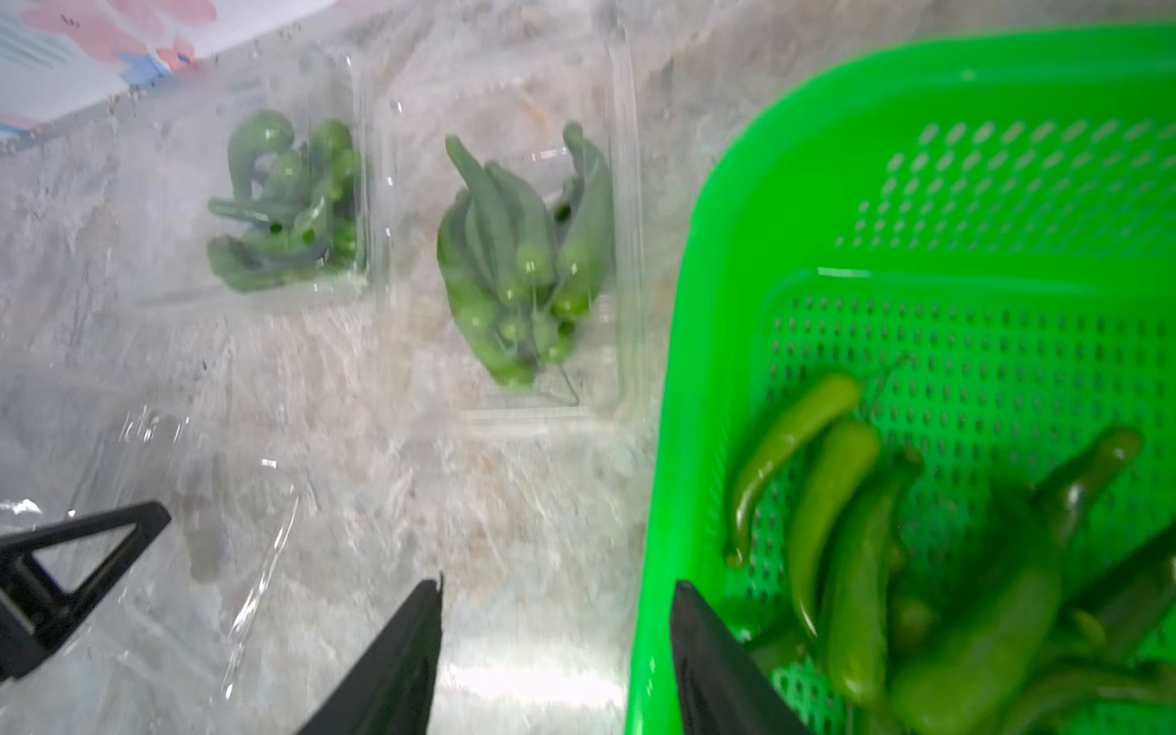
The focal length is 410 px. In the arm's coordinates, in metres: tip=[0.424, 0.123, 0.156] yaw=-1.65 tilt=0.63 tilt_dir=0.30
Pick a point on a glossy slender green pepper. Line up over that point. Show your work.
Glossy slender green pepper: pixel (949, 687)
Spot straight below the gripper: (634, 494)
Gap right in the image ≈ 0.111 m
Gap up in the image ≈ -0.041 m
Image right, in the arm's axes = (cos(yaw), sin(yaw)) = (cos(-1.65), sin(-1.65)) = (-0.079, -0.997)
Image up, in the arm's axes = (-sin(yaw), cos(yaw)) = (0.997, -0.079)
Move = gap right × image right + gap up × image up = 0.111 × (-0.079, -0.997) + (-0.041) × (0.997, -0.079) = (-0.050, -0.107) m
New position = tip + move = (0.424, 0.123) + (-0.050, -0.107) = (0.374, 0.016) m
Distance to move = √((-0.050)² + (-0.107)²) = 0.118 m
Lined up before moving (within 0.02 m)? 0.118 ≥ 0.02, so no
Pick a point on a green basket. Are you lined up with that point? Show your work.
Green basket: pixel (937, 212)
Spot straight below the gripper: (634, 494)
Gap right in the image ≈ 0.125 m
Gap up in the image ≈ 0.116 m
Image right, in the arm's axes = (cos(yaw), sin(yaw)) = (cos(-1.65), sin(-1.65)) = (-0.079, -0.997)
Image up, in the arm's axes = (-sin(yaw), cos(yaw)) = (0.997, -0.079)
Move = gap right × image right + gap up × image up = 0.125 × (-0.079, -0.997) + 0.116 × (0.997, -0.079) = (0.106, -0.134) m
New position = tip + move = (0.424, 0.123) + (0.106, -0.134) = (0.530, -0.011) m
Distance to move = √(0.106² + (-0.134)²) = 0.171 m
Lined up (within 0.02 m)? 0.171 ≥ 0.02, so no
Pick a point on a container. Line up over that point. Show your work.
Container: pixel (504, 100)
Spot straight below the gripper: (634, 494)
Gap right in the image ≈ -0.082 m
Gap up in the image ≈ 0.232 m
Image right, in the arm's axes = (cos(yaw), sin(yaw)) = (cos(-1.65), sin(-1.65)) = (-0.079, -0.997)
Image up, in the arm's axes = (-sin(yaw), cos(yaw)) = (0.997, -0.079)
Move = gap right × image right + gap up × image up = -0.082 × (-0.079, -0.997) + 0.232 × (0.997, -0.079) = (0.238, 0.063) m
New position = tip + move = (0.424, 0.123) + (0.238, 0.063) = (0.662, 0.186) m
Distance to move = √(0.238² + 0.063²) = 0.246 m
Lined up before moving (within 0.02 m)? 0.246 ≥ 0.02, so no
